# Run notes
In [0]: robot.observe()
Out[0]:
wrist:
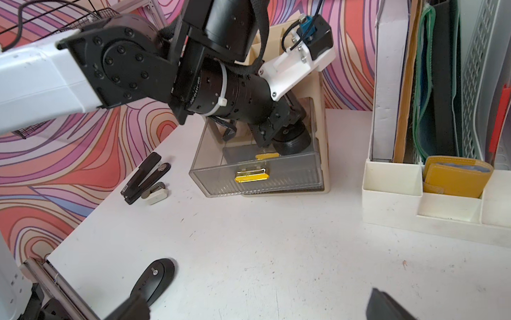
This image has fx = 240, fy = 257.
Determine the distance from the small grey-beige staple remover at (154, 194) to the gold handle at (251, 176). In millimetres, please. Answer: 427 mm
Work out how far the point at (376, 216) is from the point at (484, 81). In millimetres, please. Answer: 260 mm
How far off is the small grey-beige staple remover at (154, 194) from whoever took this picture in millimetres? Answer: 658 mm
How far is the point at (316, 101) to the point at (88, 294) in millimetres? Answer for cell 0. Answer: 602 mm
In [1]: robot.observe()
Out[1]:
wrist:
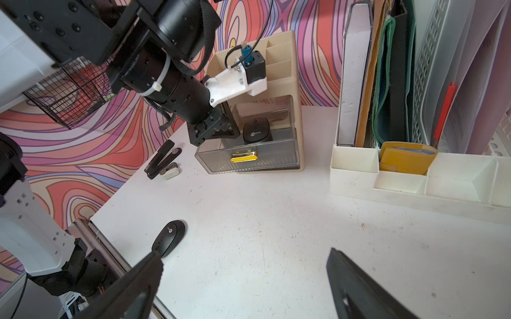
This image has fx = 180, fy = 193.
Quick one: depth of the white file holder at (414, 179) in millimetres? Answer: 359 mm
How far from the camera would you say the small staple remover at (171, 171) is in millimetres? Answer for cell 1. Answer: 646 mm
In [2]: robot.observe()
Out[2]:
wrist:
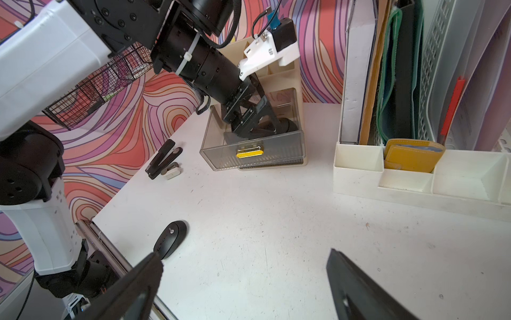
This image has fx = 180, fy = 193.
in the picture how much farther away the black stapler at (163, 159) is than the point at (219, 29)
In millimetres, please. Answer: 468 mm
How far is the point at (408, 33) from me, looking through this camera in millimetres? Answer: 242 mm
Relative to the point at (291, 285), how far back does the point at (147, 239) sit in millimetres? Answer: 169 mm
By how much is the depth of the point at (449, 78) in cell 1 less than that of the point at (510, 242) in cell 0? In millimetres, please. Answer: 71 mm
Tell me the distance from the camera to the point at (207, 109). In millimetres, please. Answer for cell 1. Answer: 272 mm
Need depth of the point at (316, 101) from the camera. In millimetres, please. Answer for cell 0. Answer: 374 mm
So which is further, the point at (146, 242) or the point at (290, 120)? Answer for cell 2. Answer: the point at (146, 242)
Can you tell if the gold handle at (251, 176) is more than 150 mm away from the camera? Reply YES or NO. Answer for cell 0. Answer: YES
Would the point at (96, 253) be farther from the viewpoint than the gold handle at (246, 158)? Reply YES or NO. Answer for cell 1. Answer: YES
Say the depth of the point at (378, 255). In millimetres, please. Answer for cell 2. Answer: 334 mm
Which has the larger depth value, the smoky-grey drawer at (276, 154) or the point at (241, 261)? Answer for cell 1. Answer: the point at (241, 261)
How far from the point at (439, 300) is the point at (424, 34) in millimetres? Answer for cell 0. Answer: 344 mm
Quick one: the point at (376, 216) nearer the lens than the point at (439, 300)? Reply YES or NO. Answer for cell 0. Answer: NO
